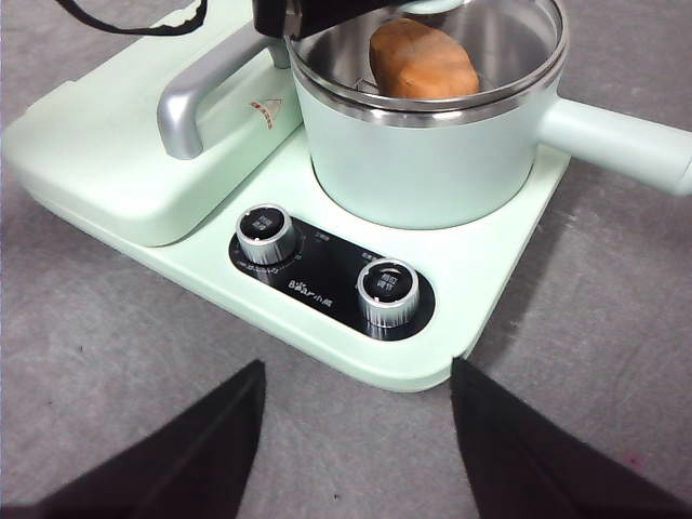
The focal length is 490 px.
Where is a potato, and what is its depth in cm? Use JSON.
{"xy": [424, 61], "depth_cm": 27.3}
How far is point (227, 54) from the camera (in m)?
0.310
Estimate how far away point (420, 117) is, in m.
0.240
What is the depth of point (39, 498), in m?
0.277
